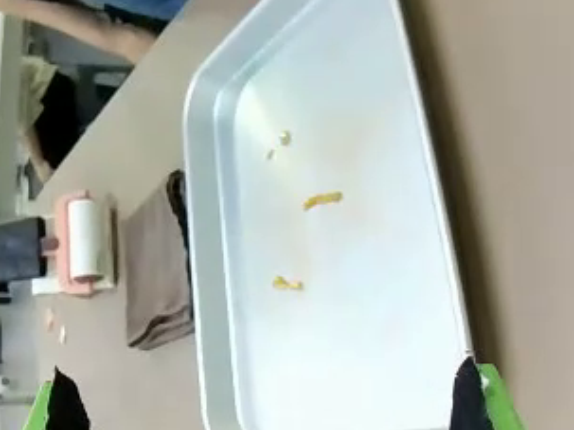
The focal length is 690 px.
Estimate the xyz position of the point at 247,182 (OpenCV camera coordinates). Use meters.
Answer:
(-0.034, -0.028, 0.599)

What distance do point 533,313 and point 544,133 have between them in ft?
0.31

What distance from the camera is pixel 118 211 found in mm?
883

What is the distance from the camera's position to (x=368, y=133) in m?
0.47

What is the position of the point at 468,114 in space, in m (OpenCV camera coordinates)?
(0.106, -0.057, 0.392)

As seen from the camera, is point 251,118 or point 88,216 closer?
point 251,118

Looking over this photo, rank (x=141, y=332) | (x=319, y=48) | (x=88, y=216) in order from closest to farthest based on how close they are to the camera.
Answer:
(x=319, y=48) < (x=141, y=332) < (x=88, y=216)

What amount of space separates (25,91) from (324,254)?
2363 millimetres

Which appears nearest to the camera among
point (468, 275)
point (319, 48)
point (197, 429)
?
point (468, 275)

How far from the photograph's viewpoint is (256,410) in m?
0.56

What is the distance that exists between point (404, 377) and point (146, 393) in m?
0.43

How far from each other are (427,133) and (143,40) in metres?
0.69

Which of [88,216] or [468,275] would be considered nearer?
[468,275]

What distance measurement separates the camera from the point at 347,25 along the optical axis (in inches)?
19.26

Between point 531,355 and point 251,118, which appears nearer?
point 531,355

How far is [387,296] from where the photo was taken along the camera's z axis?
0.44 meters

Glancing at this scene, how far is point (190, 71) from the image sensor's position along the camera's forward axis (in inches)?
28.47

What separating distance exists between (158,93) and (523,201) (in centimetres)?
53.7

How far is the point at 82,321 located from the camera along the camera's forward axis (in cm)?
100.2

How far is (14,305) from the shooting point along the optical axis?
4841 mm

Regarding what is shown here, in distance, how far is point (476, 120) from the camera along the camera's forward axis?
0.39m

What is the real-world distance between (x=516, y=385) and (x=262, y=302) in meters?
0.26

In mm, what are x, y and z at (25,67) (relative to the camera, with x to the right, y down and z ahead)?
(-1031, -580, 2568)
